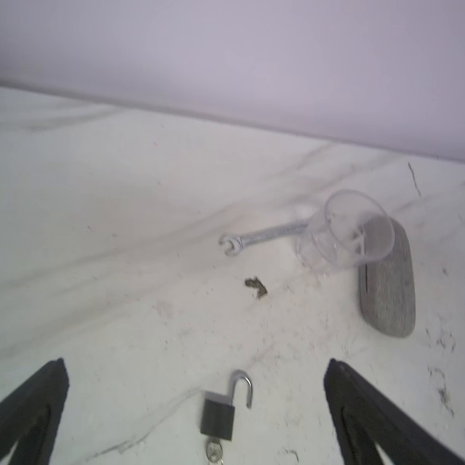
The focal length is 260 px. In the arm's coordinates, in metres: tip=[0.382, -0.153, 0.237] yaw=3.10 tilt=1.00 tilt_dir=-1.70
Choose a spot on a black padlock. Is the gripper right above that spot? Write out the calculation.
Black padlock: at (216, 427)
Going straight down, the gripper lands at: (168, 389)
Gap right in the picture ≈ 0.050 m
Gap up in the picture ≈ -0.031 m
Picture right, in the arm's axes = (cos(yaw), sin(yaw)) = (cos(3.10), sin(3.10)) = (-0.999, 0.042)
Picture up, in the arm's axes = (-sin(yaw), cos(yaw)) = (-0.042, -0.999)
Move = gap right × picture right + gap up × picture up = 0.050 × (-0.999, 0.042) + (-0.031) × (-0.042, -0.999) = (-0.049, 0.033) m
Target = tip + move = (0.382, -0.153) + (-0.049, 0.033) = (0.333, -0.120) m
Distance to move = √((-0.049)² + 0.033²) = 0.059 m
Lined up (within 0.02 m)? 0.059 ≥ 0.02, so no
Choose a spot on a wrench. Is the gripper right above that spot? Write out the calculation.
Wrench: at (237, 243)
Going straight down, the gripper lands at: (168, 389)
Gap right in the picture ≈ 0.086 m
Gap up in the picture ≈ 0.164 m
Picture right, in the arm's axes = (cos(yaw), sin(yaw)) = (cos(3.10), sin(3.10)) = (-0.999, 0.042)
Picture up, in the arm's axes = (-sin(yaw), cos(yaw)) = (-0.042, -0.999)
Move = gap right × picture right + gap up × picture up = 0.086 × (-0.999, 0.042) + 0.164 × (-0.042, -0.999) = (-0.093, -0.160) m
Target = tip + move = (0.382, -0.153) + (-0.093, -0.160) = (0.289, -0.313) m
Distance to move = √((-0.093)² + (-0.160)²) = 0.185 m
Lined up (within 0.02 m)? 0.185 ≥ 0.02, so no
